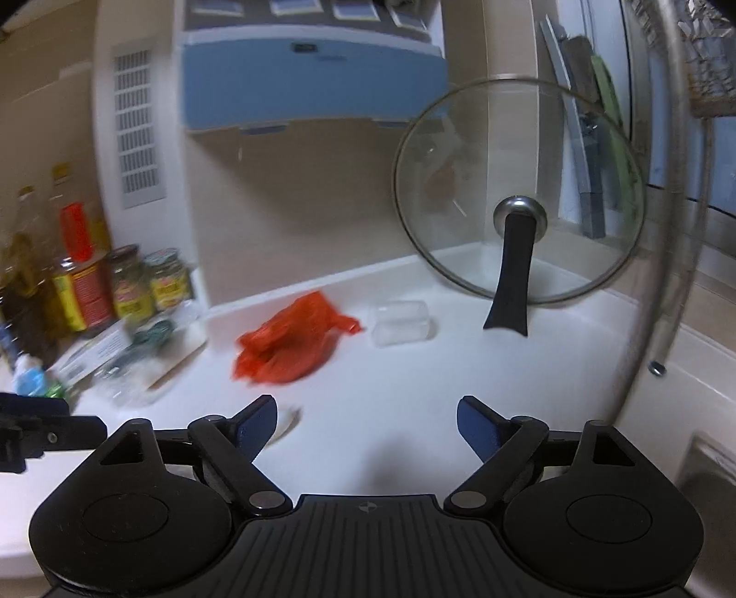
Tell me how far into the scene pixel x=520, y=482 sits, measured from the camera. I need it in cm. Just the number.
6.6
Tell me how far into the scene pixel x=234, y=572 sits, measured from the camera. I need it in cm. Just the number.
3.7
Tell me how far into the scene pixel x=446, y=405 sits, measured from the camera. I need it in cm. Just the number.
32.0
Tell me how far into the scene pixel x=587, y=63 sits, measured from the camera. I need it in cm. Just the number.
32.2
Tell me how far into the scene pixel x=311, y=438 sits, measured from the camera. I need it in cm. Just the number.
28.9
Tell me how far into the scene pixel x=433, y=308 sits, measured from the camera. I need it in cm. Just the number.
48.9
